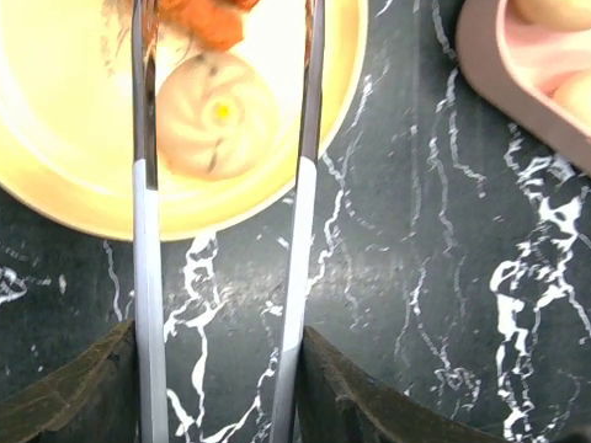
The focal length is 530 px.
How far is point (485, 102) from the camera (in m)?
0.296
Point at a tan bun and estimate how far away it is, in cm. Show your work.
Pixel: (214, 102)
Edges: (217, 53), (217, 177)
Apparent span = 177 - 53 = 124 px
True span ≈ 5.5 cm
Depth = focal length * true span / apparent span = 530 * 5.5 / 124 = 23.5 cm
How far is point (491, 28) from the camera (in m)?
0.244
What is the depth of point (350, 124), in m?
0.286
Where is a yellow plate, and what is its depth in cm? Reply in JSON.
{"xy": [19, 28], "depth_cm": 24.4}
